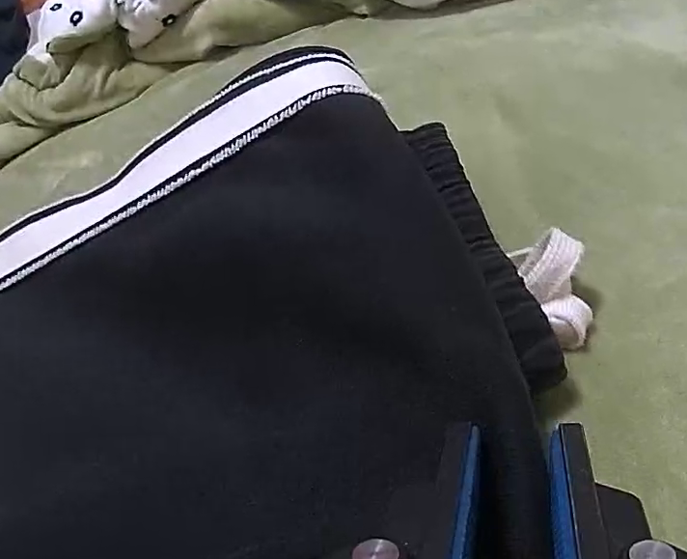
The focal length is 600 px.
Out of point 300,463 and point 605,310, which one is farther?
point 605,310

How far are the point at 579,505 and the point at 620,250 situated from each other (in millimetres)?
153

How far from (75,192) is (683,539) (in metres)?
0.580

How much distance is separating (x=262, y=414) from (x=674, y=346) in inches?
5.23

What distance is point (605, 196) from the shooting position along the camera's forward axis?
0.245 m

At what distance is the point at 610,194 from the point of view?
9.64 inches

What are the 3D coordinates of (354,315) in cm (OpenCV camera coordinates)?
(0.3, 1.1, 18.4)

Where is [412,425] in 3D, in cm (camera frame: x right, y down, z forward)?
(1.8, 3.9, 15.7)

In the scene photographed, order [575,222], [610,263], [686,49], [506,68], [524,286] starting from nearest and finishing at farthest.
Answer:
[524,286]
[610,263]
[575,222]
[686,49]
[506,68]

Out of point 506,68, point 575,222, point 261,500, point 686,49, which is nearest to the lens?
point 261,500

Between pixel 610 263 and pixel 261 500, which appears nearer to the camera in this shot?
pixel 261 500

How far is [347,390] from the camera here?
0.171 m

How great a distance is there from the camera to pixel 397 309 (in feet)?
0.588

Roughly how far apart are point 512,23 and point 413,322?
0.405m

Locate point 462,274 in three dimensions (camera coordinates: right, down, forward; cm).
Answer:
(3.7, -0.1, 18.1)

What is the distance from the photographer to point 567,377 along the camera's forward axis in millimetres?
180

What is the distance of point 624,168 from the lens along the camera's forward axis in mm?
256

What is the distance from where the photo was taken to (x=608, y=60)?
35.9cm

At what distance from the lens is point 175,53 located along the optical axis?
74.6 cm

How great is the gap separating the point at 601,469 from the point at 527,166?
18.0 centimetres

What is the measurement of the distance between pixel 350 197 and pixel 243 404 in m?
0.082

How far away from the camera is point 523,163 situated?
29.2 centimetres

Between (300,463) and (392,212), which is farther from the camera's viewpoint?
(392,212)
